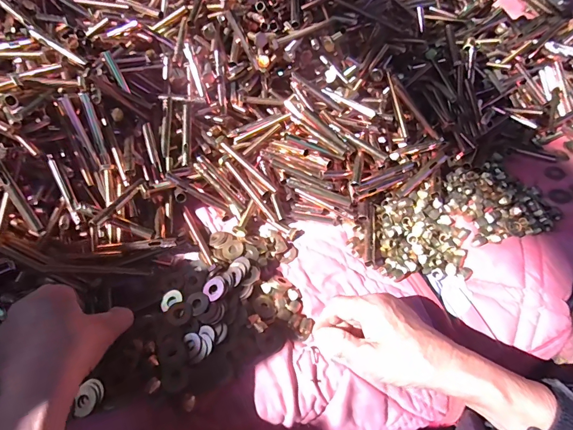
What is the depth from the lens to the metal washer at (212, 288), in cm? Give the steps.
Edges: (204, 294), (223, 278)
Real size across the line of sight ≈ 2.6 cm
Size in pixels = √((223 - 204)² + (294 - 278)²) = 25 px
Focal length ≈ 360 px
Distance = focal length · real size / size in pixels = 360 · 2.6 / 25 = 37.4 cm
